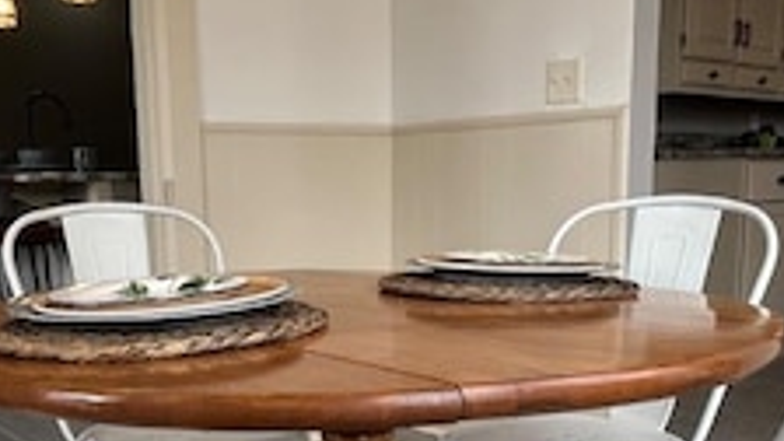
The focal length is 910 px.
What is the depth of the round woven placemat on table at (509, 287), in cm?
126.9
